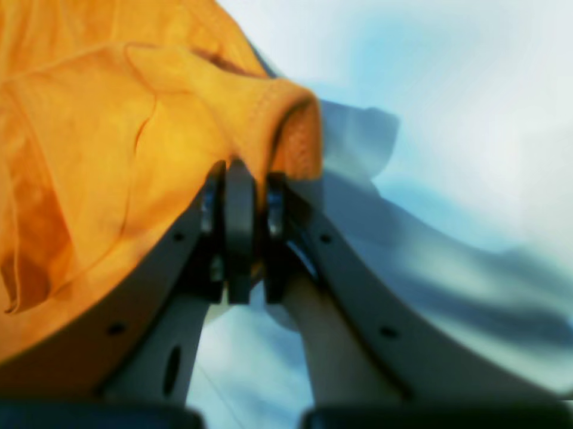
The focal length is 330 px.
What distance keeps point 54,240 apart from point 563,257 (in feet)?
0.806

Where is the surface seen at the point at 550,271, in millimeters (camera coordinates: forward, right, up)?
(102, 76, -16)

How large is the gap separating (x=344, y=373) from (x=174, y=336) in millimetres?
36

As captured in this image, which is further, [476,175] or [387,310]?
[476,175]

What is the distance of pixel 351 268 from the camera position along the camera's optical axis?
0.076 m

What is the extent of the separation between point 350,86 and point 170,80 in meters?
0.073

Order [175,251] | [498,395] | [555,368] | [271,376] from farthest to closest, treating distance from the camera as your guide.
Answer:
1. [271,376]
2. [555,368]
3. [175,251]
4. [498,395]

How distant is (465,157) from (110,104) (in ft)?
0.484

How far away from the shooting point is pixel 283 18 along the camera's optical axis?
0.108 metres

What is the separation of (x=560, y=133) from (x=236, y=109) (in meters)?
0.091

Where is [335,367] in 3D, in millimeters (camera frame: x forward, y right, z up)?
(71, 10, -32)

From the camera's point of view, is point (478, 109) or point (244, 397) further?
point (244, 397)

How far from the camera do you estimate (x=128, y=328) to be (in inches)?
2.18

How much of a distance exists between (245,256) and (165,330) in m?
0.033

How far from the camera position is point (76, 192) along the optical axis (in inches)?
6.71

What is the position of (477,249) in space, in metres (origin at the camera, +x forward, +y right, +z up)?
(0.108, 0.058, -0.011)

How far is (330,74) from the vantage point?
0.107 m

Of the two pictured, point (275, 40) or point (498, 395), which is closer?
point (498, 395)

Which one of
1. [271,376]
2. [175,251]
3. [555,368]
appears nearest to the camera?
[175,251]

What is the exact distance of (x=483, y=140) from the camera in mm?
98

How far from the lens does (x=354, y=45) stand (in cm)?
10.2

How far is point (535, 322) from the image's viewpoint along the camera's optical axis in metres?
0.108

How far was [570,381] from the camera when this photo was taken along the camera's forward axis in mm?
110
